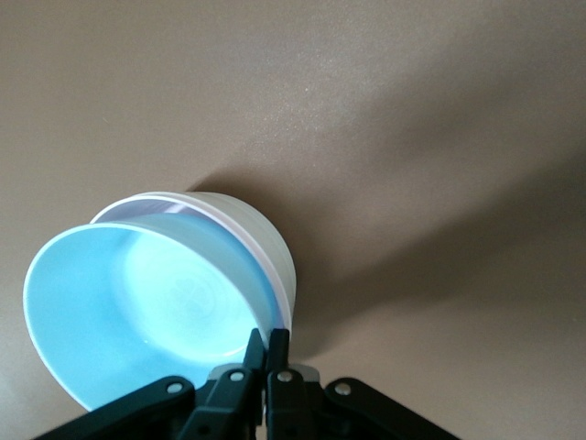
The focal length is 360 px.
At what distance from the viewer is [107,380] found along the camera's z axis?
0.17 m

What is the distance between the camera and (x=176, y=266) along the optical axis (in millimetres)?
192

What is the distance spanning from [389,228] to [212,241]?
0.09 meters

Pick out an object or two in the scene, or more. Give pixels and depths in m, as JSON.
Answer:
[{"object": "blue bowl", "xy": [138, 311], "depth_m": 0.200}, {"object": "white bowl", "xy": [265, 248], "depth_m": 0.168}]

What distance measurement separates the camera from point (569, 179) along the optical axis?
0.498ft

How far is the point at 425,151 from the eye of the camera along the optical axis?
0.549 feet

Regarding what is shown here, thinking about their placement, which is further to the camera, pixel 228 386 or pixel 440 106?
pixel 440 106

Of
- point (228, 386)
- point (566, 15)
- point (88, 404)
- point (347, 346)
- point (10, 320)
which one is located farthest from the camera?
point (10, 320)

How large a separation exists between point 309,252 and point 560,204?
0.12 meters

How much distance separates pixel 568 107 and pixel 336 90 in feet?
0.32

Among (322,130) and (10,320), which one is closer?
(322,130)

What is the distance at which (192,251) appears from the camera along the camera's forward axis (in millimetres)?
133

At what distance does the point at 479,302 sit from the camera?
18.0cm

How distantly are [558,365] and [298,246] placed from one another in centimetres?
14.5

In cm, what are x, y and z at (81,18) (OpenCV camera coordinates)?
(-12.3, -11.7, 20.2)

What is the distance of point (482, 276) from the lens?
0.575ft

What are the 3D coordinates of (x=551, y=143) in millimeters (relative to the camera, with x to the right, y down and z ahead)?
(110, -33, 150)

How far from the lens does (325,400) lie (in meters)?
0.11
